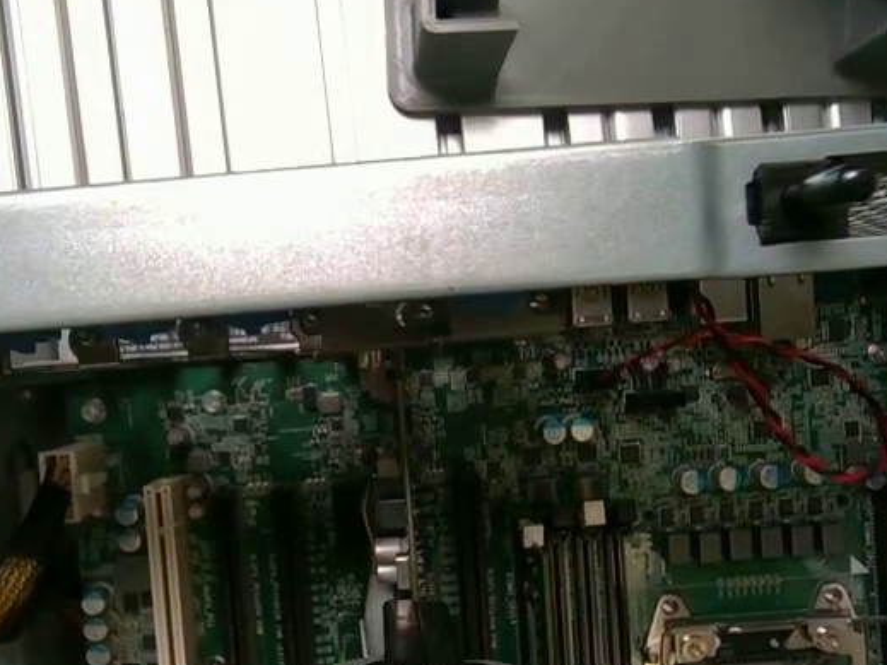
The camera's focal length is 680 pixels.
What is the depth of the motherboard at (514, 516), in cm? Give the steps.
True size ≈ 26.8 cm
Endpoints: (103, 510), (878, 523)
Size in pixels = √((878 − 103)² + (523 − 510)²) = 775 px
Distance = focal length × true size / size in pixels = 680 × 26.8 / 775 = 23.5 cm
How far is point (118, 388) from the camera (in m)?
0.233
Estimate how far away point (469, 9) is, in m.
0.227
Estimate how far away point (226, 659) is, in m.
0.234
